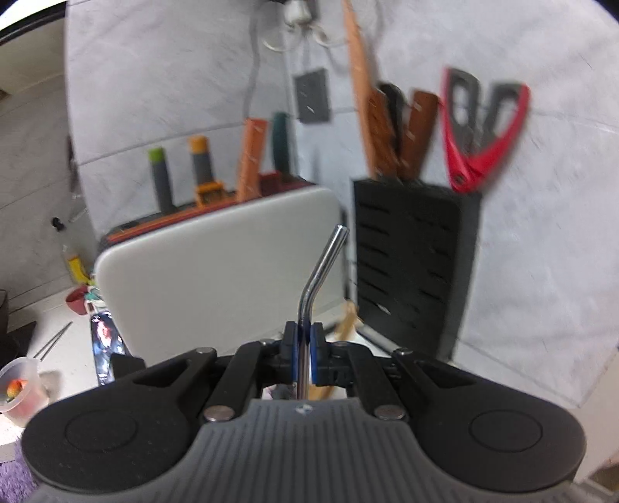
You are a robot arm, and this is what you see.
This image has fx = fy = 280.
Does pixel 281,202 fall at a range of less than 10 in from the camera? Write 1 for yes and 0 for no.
0

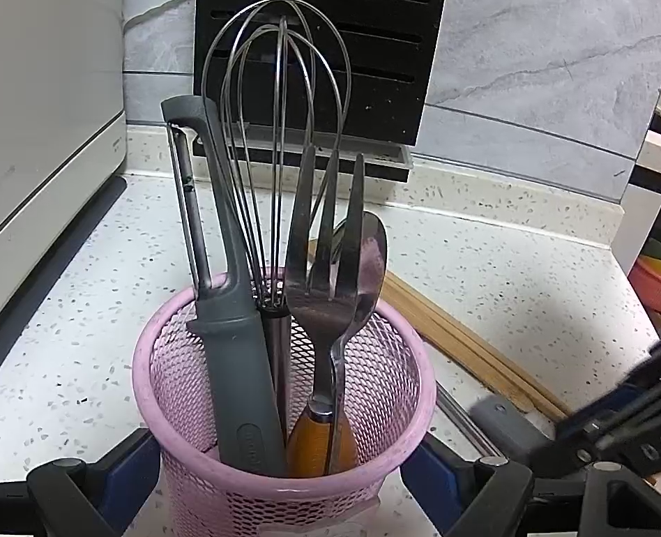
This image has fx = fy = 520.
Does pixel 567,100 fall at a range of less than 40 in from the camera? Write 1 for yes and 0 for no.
1

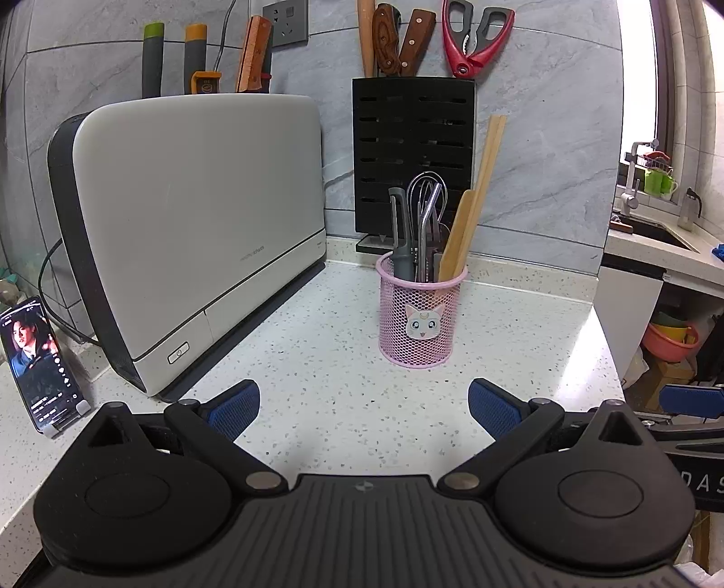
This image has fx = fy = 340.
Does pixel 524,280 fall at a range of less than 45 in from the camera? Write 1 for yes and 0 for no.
1

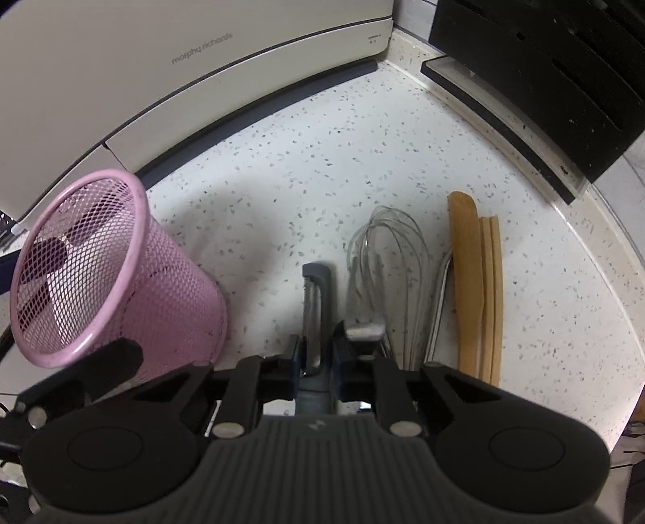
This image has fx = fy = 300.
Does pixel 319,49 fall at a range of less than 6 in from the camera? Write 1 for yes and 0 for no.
0

